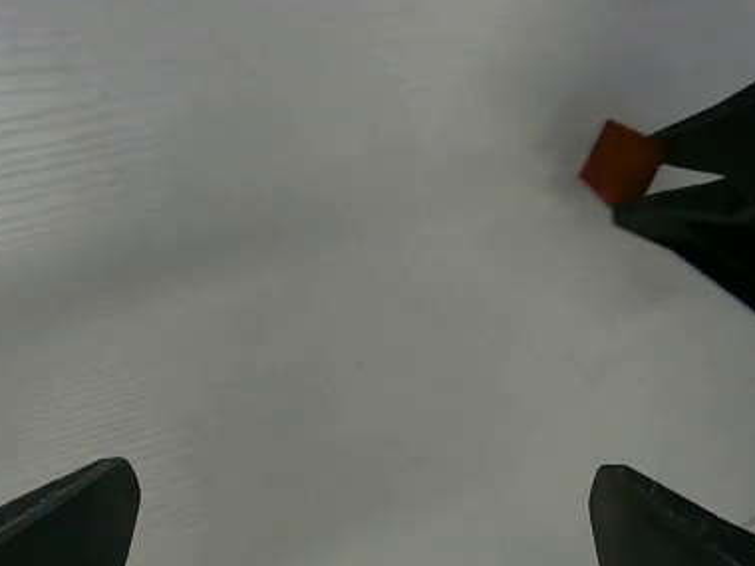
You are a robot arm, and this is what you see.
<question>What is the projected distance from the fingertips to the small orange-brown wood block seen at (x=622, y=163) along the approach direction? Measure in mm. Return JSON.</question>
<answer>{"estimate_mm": 202}</answer>
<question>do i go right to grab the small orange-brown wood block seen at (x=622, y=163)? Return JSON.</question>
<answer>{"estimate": true}</answer>
